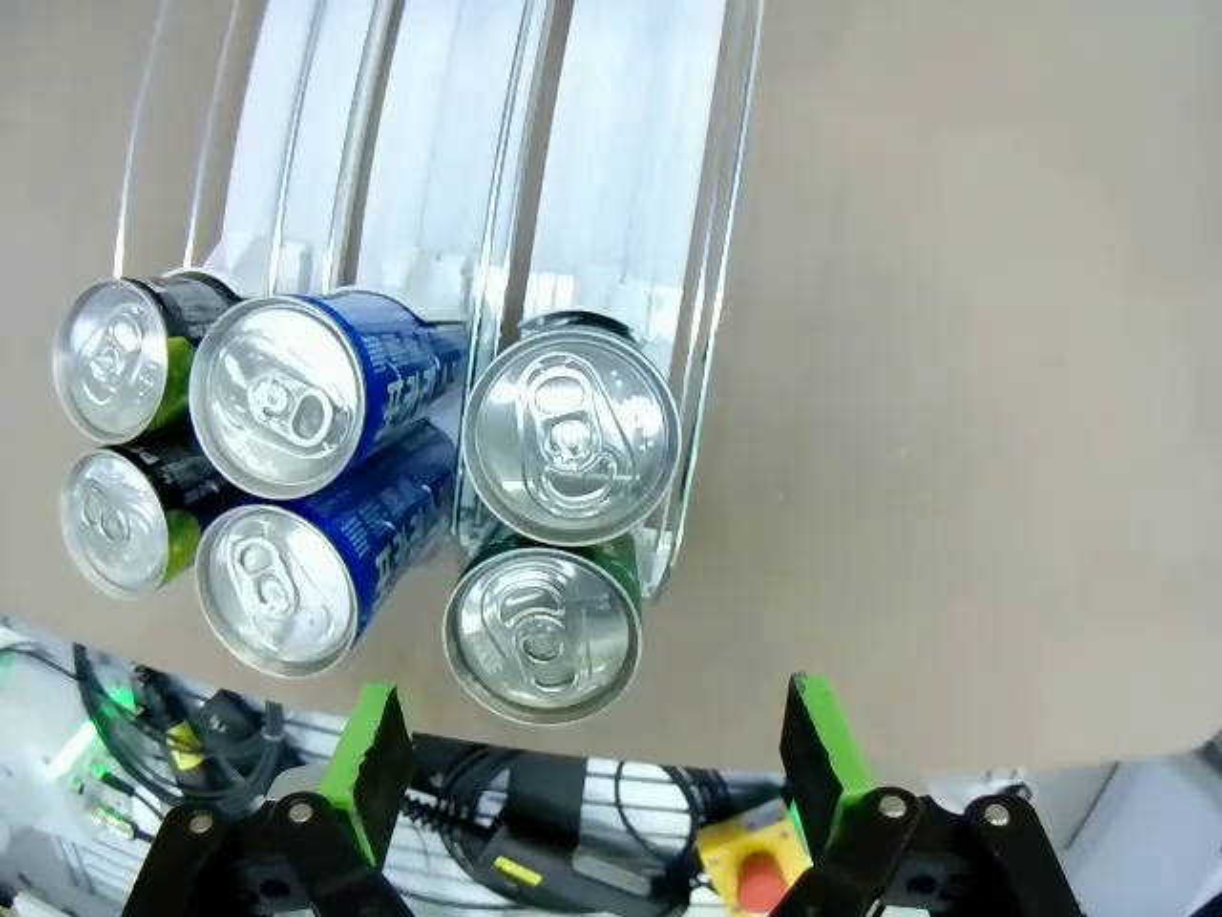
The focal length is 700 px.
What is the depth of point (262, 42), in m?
0.253
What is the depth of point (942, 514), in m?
0.314
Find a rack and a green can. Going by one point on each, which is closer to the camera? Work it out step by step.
Rack: pixel (447, 115), depth ≈ 26.6 cm
Green can: pixel (541, 629), depth ≈ 17.3 cm
Comparison: 17.3 < 26.6
Answer: green can
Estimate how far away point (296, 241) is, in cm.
27.7
